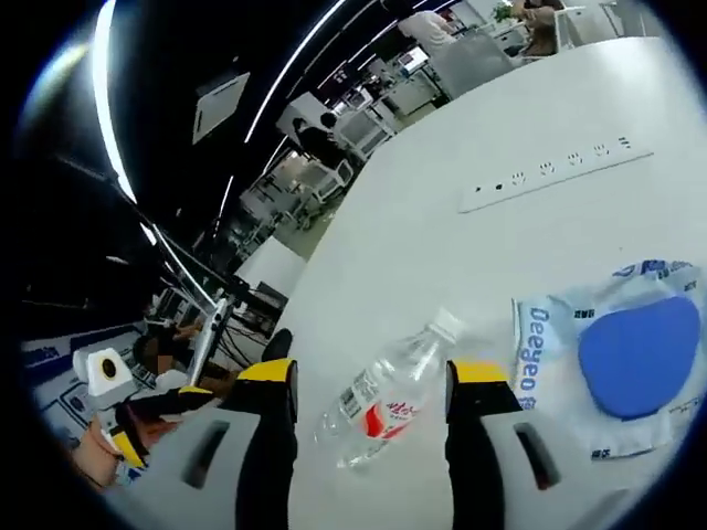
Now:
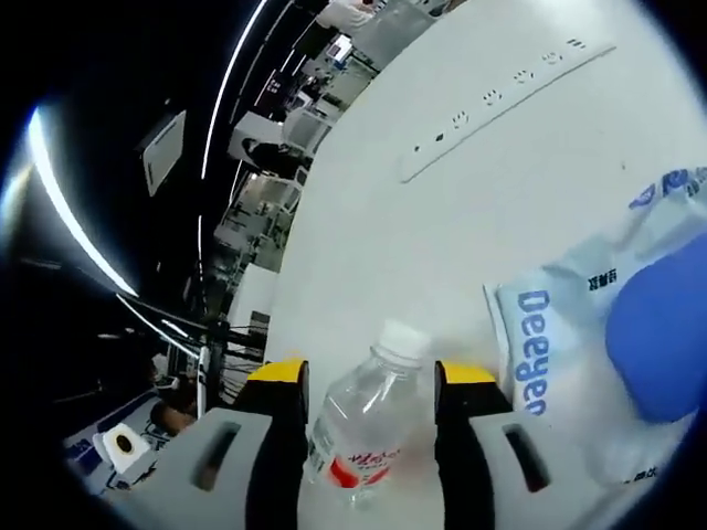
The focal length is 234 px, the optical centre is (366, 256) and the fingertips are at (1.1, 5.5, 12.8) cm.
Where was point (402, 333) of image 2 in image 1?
[448, 318]
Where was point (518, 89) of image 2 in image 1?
[568, 169]
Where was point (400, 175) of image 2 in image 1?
[458, 206]
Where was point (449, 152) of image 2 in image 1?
[503, 201]
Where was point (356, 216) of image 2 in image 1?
[408, 228]
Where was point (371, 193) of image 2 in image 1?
[427, 213]
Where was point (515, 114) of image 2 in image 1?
[560, 189]
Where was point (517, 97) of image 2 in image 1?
[565, 175]
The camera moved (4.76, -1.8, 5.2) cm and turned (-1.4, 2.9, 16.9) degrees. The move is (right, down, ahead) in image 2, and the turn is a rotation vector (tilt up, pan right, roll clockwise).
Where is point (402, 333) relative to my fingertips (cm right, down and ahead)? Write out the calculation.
Match in image 1: (448, 318)
Lens distortion: too large to triangulate
Depth: about 12.0 cm
Right of the camera: about 1.9 cm
Down from the camera: about 4.1 cm
Offset = (right, down, depth) - fingertips = (1.9, 4.1, 12.0) - (1.1, 5.5, 12.8) = (0.8, -1.4, -0.8) cm
Between the fingers? maybe
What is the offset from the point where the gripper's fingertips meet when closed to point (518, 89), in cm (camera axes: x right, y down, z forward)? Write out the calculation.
Match in image 1: (568, 169)
Lens distortion: significant, but it mostly cancels in the depth
Corrected for the turn = (568, 169) rotated by (1.4, -2.9, -16.9) degrees = (517, 114)
Shift in y = 114 - 89 = 25 px
Pixels from centre = 114 - 256 = -142 px
Depth = (focal length * move down - pixels from centre * move ahead) / shift = (234 * (-1.8) - (-142) * 5.2) / 25 = (-421.2 - (-738.4)) / 25 = 317.2 / 25 = 12.7 cm
Right of the camera: about 12.9 cm
Down from the camera: about -14.2 cm
Offset = (right, down, depth) - fingertips = (12.9, -14.2, 12.7) - (1.1, 5.5, 12.8) = (11.8, -19.7, -0.1) cm
Between the fingers? no
